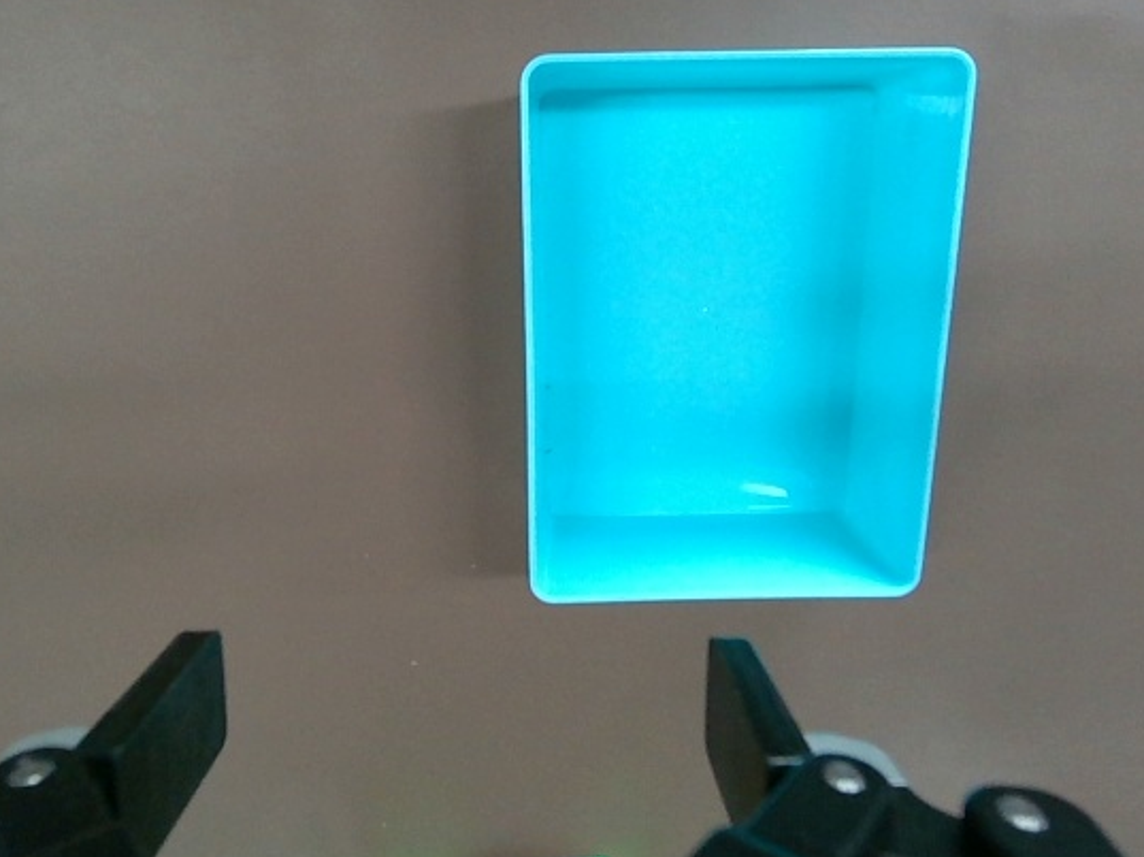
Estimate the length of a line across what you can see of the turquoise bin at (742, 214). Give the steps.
Physical size ≈ 25.8 cm
Opposite edges: (528, 328), (949, 322)
Size in the image = √((949 - 528)² + (328 - 322)²) = 421 px
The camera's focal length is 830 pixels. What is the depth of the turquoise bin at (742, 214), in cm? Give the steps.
Depth = focal length · physical size / size in the image = 830 · 25.8 / 421 = 50.9 cm
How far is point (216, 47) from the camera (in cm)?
52.4
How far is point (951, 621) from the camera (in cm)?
61.7
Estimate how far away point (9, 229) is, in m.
0.552
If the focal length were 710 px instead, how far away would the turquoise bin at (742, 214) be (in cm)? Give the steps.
Depth = focal length · physical size / size in the image = 710 · 25.8 / 421 = 43.5 cm
